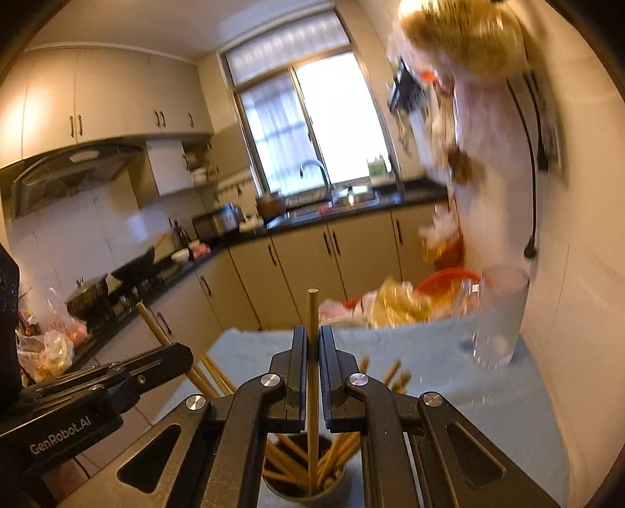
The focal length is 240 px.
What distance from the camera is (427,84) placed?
0.49 m

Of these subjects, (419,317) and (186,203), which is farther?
(186,203)

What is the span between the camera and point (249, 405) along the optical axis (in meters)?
0.07

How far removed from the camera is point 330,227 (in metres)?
1.35

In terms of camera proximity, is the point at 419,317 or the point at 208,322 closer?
the point at 419,317

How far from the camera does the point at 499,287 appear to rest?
25.2cm

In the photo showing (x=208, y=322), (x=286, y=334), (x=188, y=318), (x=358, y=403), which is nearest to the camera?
(x=358, y=403)

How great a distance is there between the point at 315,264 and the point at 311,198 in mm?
684

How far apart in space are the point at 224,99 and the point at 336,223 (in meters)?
1.55

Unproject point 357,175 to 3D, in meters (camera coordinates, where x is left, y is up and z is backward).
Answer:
(-0.390, 0.745, -1.772)

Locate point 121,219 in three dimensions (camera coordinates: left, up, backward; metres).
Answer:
(1.301, 0.355, -1.276)

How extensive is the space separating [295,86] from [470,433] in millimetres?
2158

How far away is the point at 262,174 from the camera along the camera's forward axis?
197.5 cm

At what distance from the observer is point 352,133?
1.64m

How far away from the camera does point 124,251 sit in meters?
1.28

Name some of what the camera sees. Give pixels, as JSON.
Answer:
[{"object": "glass mug", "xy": [498, 316]}]

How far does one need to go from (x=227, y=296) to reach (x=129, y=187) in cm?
112.1

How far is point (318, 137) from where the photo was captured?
171.4 cm
